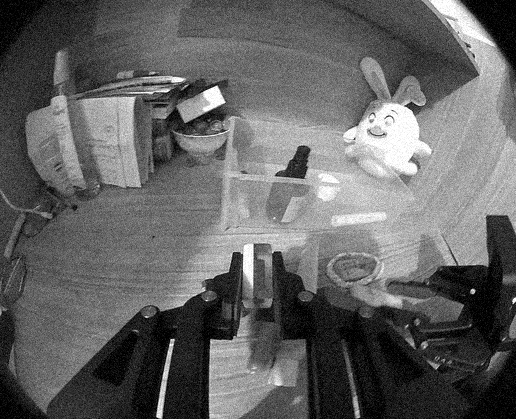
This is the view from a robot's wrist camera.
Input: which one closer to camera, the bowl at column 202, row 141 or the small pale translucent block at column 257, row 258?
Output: the small pale translucent block
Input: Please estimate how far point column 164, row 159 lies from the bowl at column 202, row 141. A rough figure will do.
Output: 66 mm
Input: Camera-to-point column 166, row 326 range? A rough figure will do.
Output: 63 mm
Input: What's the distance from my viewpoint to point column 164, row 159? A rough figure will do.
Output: 283 mm
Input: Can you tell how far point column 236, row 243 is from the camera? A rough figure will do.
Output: 210 mm
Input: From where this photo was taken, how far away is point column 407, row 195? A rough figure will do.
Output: 225 mm
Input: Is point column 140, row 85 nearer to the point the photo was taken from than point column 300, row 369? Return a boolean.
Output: false
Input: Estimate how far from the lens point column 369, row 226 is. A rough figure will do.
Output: 251 mm
